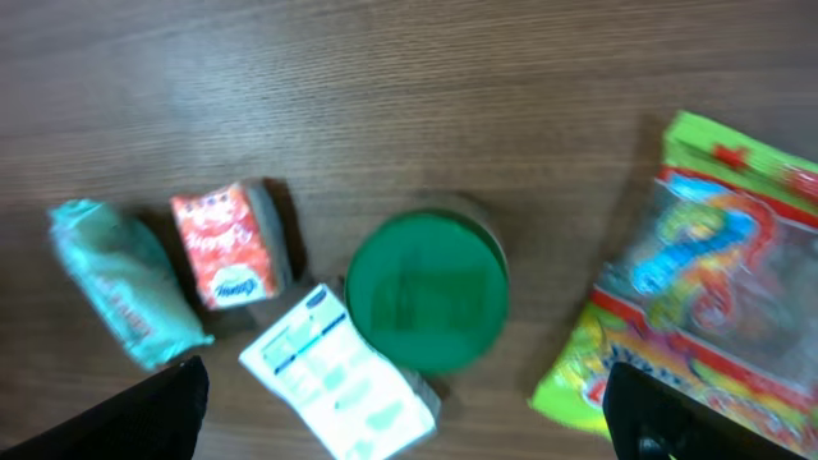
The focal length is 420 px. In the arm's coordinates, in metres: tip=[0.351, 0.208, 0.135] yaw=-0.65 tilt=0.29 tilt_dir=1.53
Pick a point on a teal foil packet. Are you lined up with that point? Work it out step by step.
Teal foil packet: pixel (111, 256)
Where the gripper would land: (436, 282)
Gap right in the image ≈ -0.195 m
Gap up in the image ≈ -0.010 m, after correcting for the viewing angle (in raw pixels, the point is above the landing spot)
Image right, in the arm's axes = (cos(yaw), sin(yaw)) = (cos(-0.65), sin(-0.65)) = (0.796, -0.605)
Image up, in the arm's axes = (-sin(yaw), cos(yaw)) = (0.605, 0.796)
Move = gap right × image right + gap up × image up = -0.195 × (0.796, -0.605) + (-0.010) × (0.605, 0.796) = (-0.161, 0.110) m
Target = tip + move = (0.351, 0.208) + (-0.161, 0.110) = (0.190, 0.318) m
Distance to move = √((-0.161)² + 0.110²) = 0.195 m
Lined up (within 0.02 m)? 0.195 ≥ 0.02, so no
